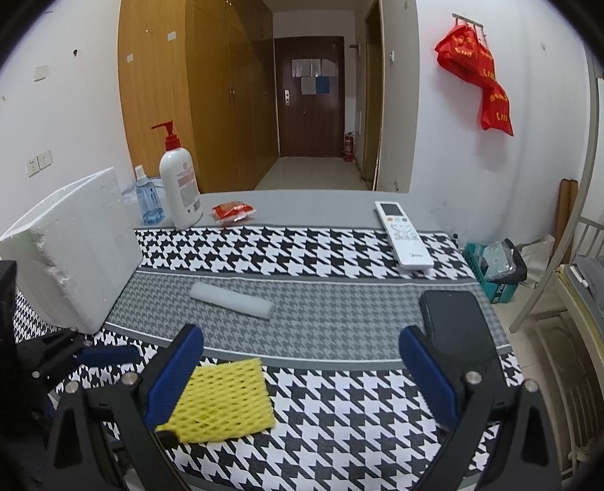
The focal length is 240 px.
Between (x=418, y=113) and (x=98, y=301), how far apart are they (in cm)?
136.2

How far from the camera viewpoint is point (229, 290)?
278mm

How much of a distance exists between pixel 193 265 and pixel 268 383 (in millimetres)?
208

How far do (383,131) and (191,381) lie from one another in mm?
2021

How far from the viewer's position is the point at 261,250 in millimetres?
344

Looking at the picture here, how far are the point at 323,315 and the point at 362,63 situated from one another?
3.098 meters

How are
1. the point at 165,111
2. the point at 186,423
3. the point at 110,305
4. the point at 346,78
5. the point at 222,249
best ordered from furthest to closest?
1. the point at 346,78
2. the point at 165,111
3. the point at 222,249
4. the point at 110,305
5. the point at 186,423

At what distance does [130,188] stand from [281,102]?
2.744 meters

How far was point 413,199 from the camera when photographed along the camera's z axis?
48.9 centimetres

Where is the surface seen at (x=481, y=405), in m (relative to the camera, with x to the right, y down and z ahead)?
(0.056, 0.048, 0.046)

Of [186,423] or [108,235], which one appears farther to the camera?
[108,235]

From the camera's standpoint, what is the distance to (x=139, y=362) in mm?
187

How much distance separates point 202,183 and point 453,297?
1561mm

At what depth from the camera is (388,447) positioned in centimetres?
12.5

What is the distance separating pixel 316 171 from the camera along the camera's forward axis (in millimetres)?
3094

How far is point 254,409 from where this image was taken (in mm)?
149

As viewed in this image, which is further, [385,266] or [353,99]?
[353,99]

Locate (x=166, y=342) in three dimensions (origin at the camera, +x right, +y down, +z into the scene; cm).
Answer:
(-14.4, 10.1, 21.2)

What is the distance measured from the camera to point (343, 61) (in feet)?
9.130

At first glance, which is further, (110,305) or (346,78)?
(346,78)

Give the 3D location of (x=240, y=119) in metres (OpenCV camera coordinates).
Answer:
(-0.566, -1.183, 1.980)

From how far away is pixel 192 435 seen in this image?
0.125 metres

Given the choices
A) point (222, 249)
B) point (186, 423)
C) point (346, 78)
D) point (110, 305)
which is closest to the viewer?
point (186, 423)
